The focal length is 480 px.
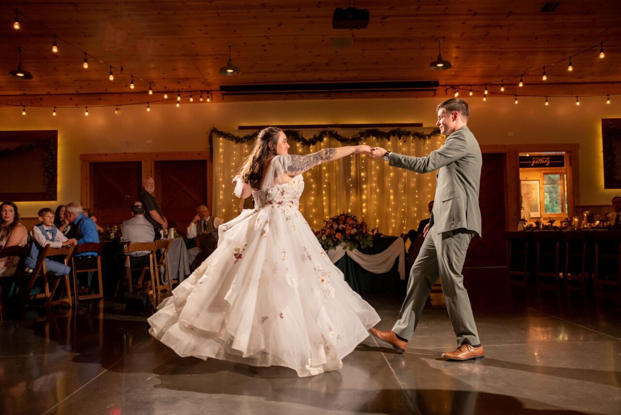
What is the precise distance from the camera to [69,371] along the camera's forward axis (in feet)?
10.1

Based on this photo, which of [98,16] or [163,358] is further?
[98,16]

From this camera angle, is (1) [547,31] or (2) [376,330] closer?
(2) [376,330]

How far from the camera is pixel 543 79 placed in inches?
368

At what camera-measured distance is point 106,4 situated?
245 inches

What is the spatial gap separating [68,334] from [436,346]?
3.13 m

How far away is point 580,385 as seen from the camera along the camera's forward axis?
2.56m

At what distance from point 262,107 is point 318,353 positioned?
321 inches

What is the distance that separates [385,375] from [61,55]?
7690 millimetres

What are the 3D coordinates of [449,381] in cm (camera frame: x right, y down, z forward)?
(77, 96, 267)

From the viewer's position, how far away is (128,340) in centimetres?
394

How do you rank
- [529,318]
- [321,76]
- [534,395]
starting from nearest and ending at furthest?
[534,395] → [529,318] → [321,76]

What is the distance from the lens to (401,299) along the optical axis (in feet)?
20.0

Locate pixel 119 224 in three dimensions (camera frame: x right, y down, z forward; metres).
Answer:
(-4.15, 0.36, 10.51)

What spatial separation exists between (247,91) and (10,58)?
4.16 m

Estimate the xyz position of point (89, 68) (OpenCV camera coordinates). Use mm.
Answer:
(-3942, -2478, 8617)

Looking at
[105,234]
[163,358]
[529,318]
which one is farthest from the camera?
[105,234]

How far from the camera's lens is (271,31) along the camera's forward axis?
7.16m

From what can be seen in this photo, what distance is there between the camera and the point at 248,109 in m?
10.4

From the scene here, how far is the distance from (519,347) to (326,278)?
4.89ft

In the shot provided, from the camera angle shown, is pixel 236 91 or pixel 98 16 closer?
pixel 98 16

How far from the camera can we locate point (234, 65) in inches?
338

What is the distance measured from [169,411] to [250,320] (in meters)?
0.70
